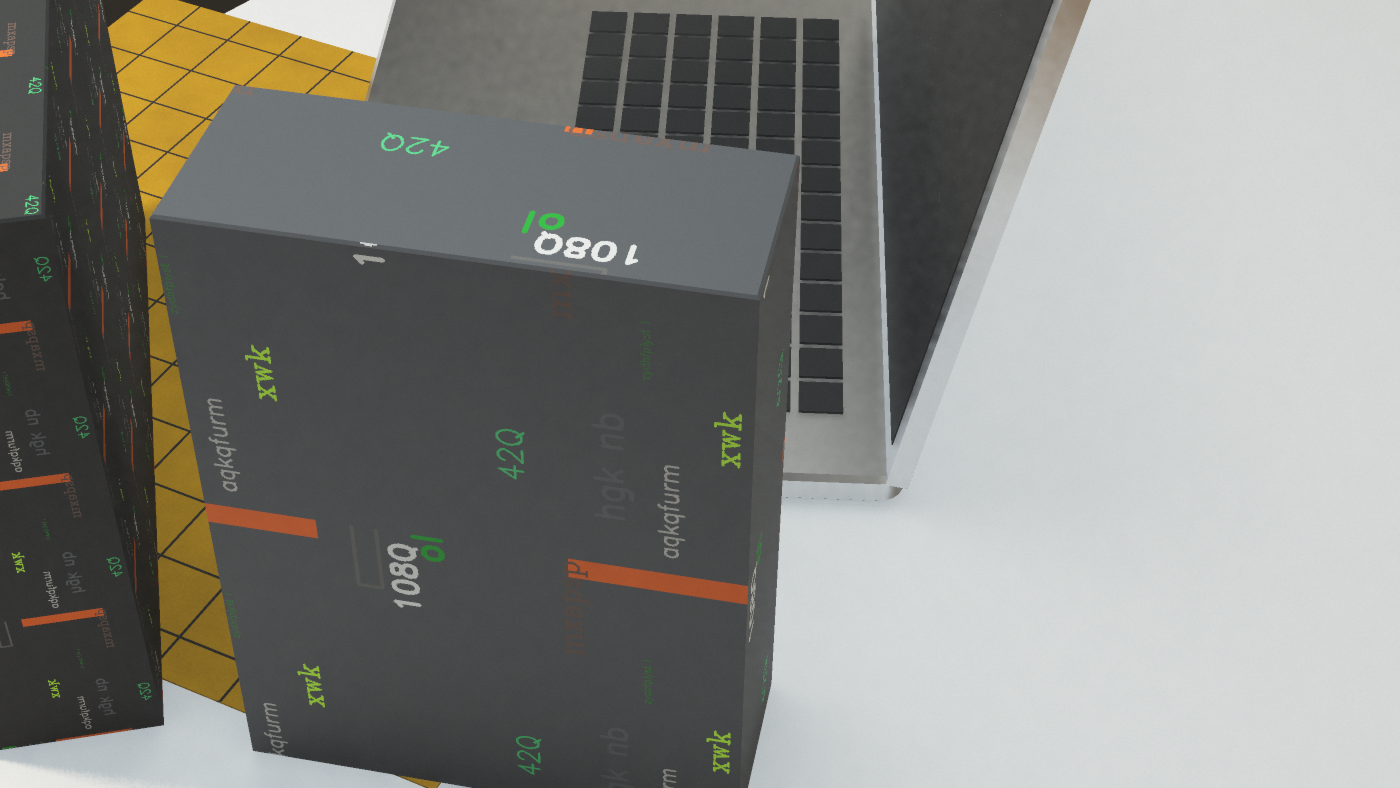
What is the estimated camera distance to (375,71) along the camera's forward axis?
936 mm

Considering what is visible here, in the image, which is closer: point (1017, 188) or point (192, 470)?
point (1017, 188)

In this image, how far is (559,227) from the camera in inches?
20.93

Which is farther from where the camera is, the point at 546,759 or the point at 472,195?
the point at 546,759

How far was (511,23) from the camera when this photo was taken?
0.966 metres

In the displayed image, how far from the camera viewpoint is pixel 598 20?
0.967 metres

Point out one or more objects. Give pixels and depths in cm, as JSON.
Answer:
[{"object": "box", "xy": [487, 436], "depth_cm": 56.0}]

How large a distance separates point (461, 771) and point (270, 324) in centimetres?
17.5

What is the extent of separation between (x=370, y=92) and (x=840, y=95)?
20.1 cm

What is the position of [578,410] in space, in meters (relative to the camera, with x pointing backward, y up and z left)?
(-0.548, -0.004, 0.031)

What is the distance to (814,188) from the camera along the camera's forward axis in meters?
0.874

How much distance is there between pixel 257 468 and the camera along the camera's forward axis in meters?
0.586

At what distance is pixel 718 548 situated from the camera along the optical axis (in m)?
0.571

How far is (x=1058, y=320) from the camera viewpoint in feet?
2.740

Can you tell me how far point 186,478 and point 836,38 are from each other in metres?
0.363

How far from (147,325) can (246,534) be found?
23.5 centimetres

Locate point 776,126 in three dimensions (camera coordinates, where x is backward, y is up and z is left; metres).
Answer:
(-0.907, 0.112, -0.032)
